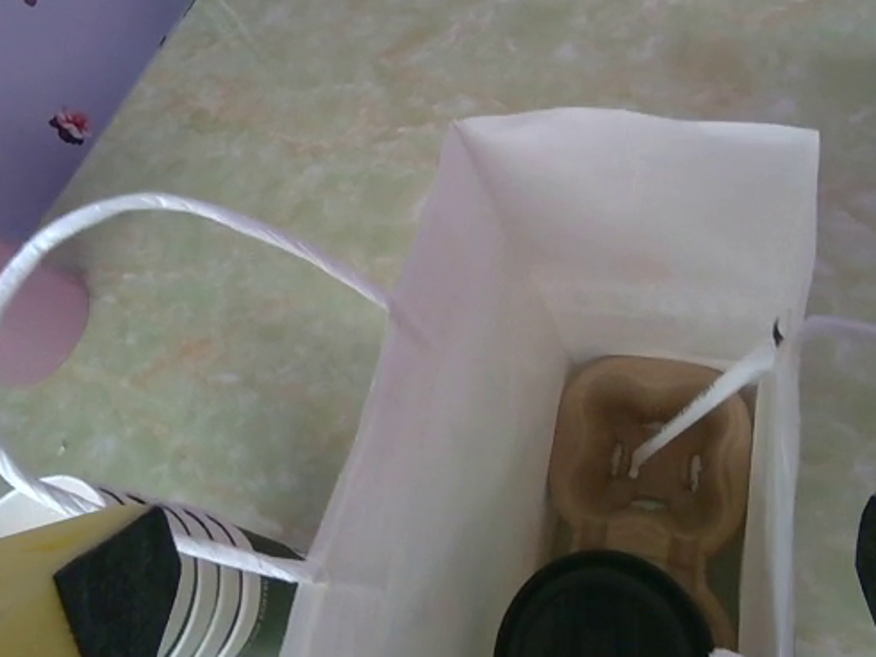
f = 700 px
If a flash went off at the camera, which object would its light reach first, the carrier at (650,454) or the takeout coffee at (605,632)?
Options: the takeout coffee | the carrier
the takeout coffee

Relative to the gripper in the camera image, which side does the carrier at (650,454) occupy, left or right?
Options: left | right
right

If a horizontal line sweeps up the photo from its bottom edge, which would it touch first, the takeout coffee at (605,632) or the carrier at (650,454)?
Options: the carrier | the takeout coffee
the takeout coffee

